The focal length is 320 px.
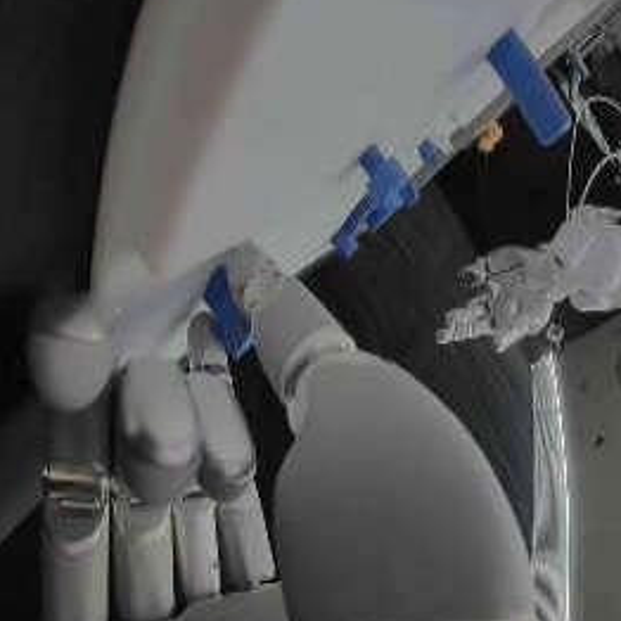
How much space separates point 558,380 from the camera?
2.273 m

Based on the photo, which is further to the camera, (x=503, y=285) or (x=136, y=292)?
(x=503, y=285)

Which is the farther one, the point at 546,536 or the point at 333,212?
the point at 546,536

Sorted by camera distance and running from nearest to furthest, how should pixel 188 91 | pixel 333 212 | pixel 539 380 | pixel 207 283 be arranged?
1. pixel 188 91
2. pixel 207 283
3. pixel 333 212
4. pixel 539 380

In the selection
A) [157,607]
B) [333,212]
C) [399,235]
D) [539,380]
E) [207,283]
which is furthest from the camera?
[539,380]

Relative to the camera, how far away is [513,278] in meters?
0.308

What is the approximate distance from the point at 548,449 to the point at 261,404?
2.245 m

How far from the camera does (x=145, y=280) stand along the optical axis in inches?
3.20

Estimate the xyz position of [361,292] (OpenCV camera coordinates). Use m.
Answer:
(0.183, -0.054, 1.165)

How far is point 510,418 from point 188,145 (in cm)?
210.2

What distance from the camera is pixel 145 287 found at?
84 millimetres

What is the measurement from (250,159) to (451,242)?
234.6 centimetres

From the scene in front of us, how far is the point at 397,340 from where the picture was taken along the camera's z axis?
1182 mm

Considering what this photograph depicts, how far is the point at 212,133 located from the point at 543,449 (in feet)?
8.587

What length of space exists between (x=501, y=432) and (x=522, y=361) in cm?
117.8

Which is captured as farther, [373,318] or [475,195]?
[475,195]

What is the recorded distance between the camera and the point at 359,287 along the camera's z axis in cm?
116.8

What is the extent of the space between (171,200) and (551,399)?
9.812 ft

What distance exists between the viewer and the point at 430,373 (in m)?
1.239

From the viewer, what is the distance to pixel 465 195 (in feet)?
8.435

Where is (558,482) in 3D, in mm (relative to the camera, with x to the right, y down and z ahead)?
(1664, 786, 1636)

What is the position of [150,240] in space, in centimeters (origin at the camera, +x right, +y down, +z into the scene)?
(-3.0, -1.2, 5.6)

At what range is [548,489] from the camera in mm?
1607
